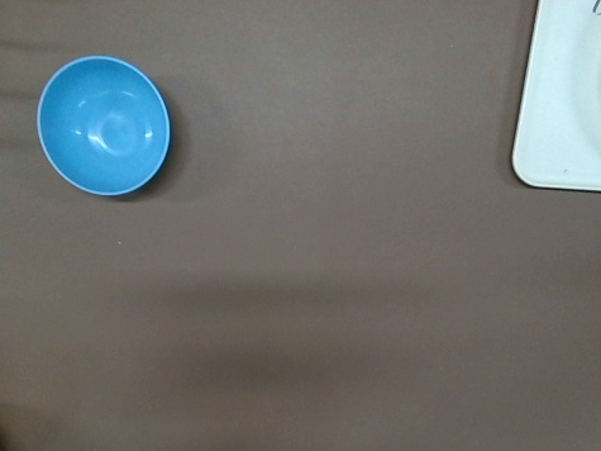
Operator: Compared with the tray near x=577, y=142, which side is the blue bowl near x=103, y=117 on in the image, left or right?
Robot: Left.
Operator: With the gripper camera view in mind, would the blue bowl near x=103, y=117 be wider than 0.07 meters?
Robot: Yes.
